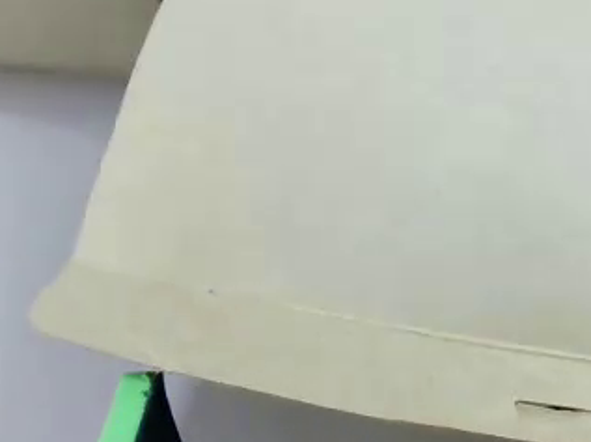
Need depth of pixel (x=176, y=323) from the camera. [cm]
roughly 13.2 cm

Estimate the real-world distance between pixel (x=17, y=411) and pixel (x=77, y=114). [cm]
roughly 15.1 cm

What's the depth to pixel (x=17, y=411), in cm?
roughly 25.4 cm

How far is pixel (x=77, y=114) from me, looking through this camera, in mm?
roughly 328 mm

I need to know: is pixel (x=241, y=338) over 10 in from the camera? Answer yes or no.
no

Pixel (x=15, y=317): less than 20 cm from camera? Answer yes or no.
no

